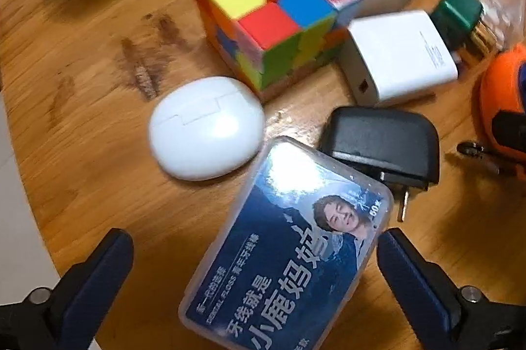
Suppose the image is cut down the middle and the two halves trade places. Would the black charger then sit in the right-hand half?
No.
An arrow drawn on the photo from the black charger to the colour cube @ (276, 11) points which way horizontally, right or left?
Left.
